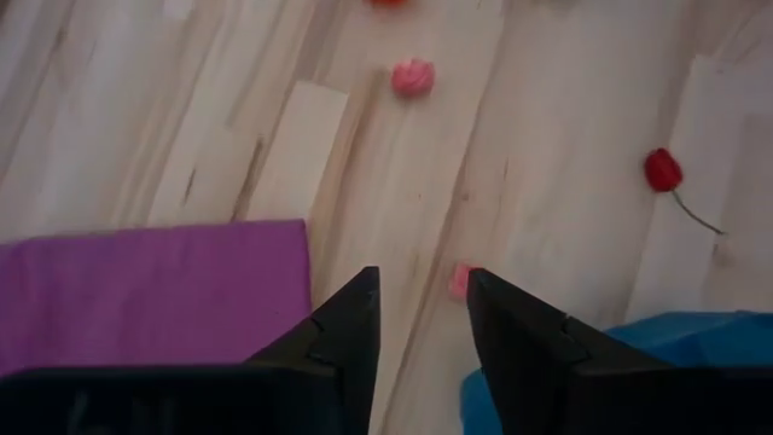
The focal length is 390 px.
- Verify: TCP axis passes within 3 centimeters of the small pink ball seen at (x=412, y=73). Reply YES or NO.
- NO
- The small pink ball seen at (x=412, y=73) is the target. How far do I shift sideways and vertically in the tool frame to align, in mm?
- Right: 5 millimeters and up: 59 millimeters
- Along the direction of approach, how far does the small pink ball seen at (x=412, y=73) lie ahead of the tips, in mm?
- Approx. 195 millimeters
